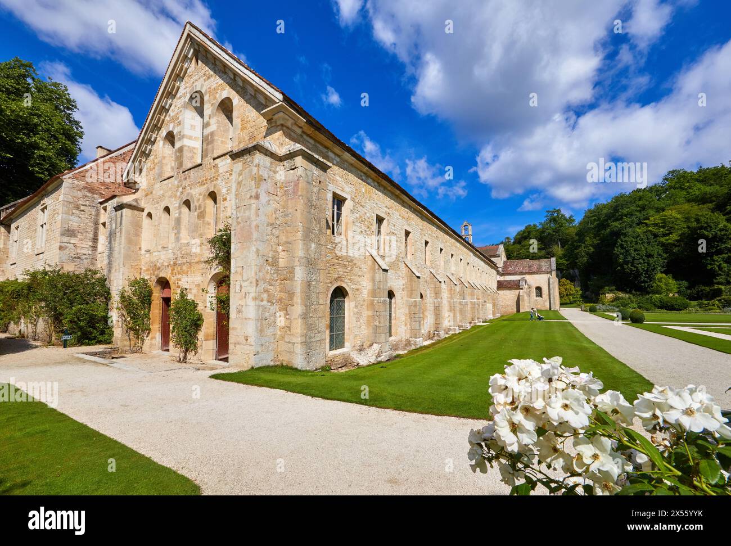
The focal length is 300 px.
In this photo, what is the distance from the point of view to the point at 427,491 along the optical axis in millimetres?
3443

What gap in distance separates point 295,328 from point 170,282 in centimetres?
736

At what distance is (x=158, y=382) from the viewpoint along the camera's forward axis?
8141 mm

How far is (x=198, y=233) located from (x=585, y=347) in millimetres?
17031

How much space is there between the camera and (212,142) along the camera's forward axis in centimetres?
1177

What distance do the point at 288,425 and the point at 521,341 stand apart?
14401 mm

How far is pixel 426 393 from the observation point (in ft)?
23.2

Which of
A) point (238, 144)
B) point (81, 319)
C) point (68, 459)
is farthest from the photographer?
point (81, 319)

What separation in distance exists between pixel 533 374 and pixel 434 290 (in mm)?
18441

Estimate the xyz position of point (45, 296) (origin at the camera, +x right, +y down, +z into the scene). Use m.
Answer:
(-15.54, 1.12, 14.58)

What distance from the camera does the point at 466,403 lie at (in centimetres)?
638

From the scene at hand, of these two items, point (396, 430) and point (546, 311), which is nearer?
point (396, 430)

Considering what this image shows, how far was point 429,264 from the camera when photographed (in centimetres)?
2116

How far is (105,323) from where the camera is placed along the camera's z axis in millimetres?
15602

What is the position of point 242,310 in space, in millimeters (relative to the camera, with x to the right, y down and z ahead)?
(-3752, 1145, 9133)

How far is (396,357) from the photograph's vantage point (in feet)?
44.0

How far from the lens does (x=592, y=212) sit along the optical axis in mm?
66312

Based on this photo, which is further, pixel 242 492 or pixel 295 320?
pixel 295 320

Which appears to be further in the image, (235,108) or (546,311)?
(546,311)

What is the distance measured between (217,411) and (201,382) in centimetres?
268

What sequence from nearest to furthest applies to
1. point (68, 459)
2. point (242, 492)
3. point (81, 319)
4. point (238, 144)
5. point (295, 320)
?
1. point (242, 492)
2. point (68, 459)
3. point (295, 320)
4. point (238, 144)
5. point (81, 319)

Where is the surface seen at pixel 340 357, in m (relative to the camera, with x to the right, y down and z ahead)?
(-0.94, 3.17, 11.23)

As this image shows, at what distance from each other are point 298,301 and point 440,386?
474 cm
